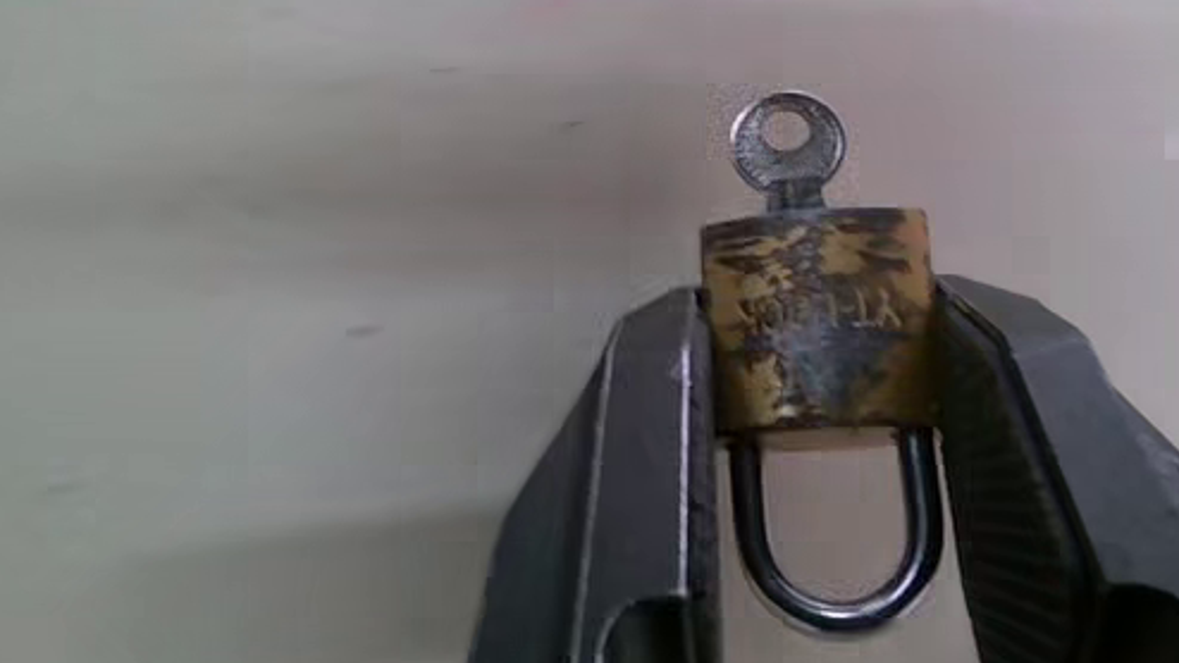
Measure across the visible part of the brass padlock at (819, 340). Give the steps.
Actual size ≈ 5.4 cm
Edge pixels: (810, 95), (830, 631)
Apparent size = √((830 - 810)² + (631 - 95)²) = 536 px
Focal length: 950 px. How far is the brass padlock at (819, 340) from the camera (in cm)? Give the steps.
Depth = focal length × actual size / apparent size = 950 × 5.4 / 536 = 9.6 cm
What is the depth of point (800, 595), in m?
0.085
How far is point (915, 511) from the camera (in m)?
0.089
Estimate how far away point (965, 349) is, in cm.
8.2
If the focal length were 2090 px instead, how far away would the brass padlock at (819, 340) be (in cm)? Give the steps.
Depth = focal length × actual size / apparent size = 2090 × 5.4 / 536 = 21.1 cm
